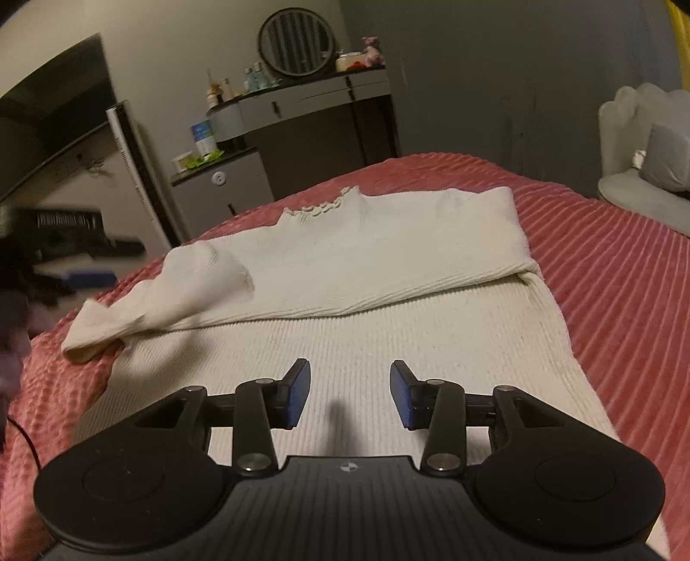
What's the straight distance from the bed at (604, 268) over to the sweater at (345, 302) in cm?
24.3 centimeters
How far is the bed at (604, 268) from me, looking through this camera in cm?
22.5 centimeters
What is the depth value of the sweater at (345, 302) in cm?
27.2 centimeters
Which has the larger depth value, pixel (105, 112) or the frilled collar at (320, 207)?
Pixel (105, 112)
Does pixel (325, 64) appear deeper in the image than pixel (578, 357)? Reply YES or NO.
YES
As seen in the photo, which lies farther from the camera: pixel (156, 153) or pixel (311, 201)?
Pixel (156, 153)
